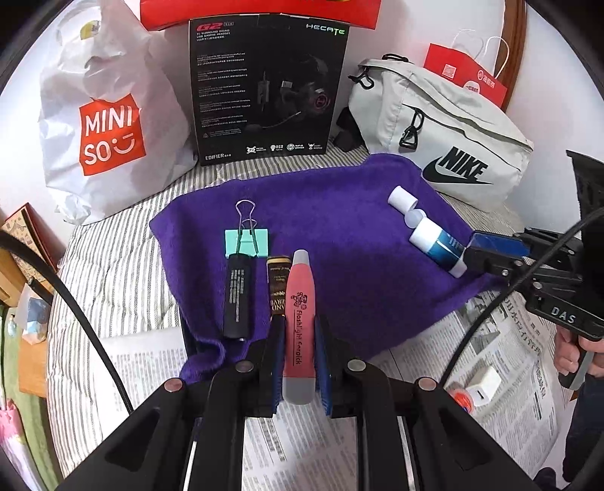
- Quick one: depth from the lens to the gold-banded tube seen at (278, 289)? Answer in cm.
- 19.4 centimetres
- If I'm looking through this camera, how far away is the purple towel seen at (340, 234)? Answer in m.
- 0.251 metres
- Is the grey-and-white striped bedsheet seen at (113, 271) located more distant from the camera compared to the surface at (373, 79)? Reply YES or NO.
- NO
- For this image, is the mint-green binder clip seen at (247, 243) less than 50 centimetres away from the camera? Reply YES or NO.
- YES
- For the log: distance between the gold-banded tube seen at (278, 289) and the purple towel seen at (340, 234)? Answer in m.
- 0.100 metres
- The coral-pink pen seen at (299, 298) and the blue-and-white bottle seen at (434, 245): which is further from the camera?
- the blue-and-white bottle
